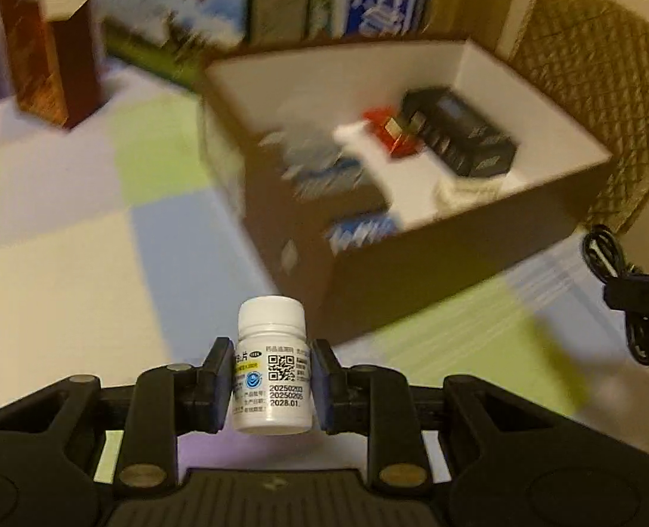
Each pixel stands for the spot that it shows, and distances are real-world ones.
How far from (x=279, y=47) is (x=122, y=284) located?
25.7cm

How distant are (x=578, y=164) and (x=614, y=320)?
167 millimetres

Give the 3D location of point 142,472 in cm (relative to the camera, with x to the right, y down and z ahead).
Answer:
(-2.8, 3.3, 6.0)

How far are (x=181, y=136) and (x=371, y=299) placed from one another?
0.300m

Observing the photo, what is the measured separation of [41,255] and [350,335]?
10.61 inches

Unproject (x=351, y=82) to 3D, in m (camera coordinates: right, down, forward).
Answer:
(0.033, -0.195, 0.454)

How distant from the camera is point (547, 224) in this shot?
1.233ft

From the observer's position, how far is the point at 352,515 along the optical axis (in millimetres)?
55

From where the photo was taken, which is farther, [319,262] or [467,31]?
[467,31]

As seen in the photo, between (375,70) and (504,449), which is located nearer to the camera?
(504,449)

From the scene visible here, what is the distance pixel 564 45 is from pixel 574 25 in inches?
2.00

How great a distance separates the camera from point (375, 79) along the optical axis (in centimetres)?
46.7

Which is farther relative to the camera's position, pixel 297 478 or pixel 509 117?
pixel 509 117

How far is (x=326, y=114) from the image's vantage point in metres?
0.471

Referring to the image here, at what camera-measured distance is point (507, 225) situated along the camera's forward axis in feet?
1.040

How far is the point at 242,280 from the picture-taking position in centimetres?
35.4

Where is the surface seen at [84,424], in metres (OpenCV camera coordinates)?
(-0.047, 0.033, 0.075)

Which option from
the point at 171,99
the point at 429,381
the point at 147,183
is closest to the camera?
the point at 429,381

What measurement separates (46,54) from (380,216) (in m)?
0.382

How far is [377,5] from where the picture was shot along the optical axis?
513 mm

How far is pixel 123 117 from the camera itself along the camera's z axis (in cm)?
46.6

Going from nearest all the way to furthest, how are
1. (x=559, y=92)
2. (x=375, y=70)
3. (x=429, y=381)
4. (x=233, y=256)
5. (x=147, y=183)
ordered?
(x=429, y=381)
(x=233, y=256)
(x=147, y=183)
(x=375, y=70)
(x=559, y=92)

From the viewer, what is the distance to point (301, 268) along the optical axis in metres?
0.278
